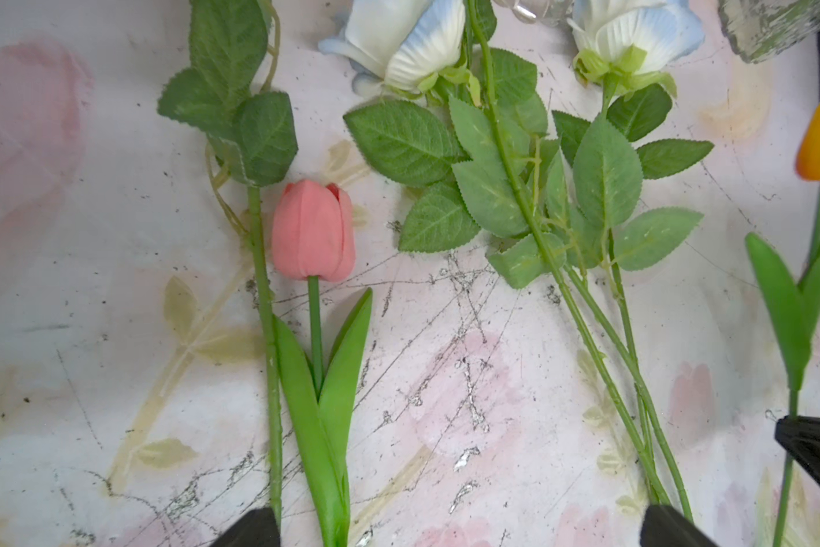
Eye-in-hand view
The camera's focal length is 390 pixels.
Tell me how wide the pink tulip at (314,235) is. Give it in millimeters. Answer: Roughly 34 mm.
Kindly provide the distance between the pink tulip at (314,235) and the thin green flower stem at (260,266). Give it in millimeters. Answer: The distance is about 32 mm.
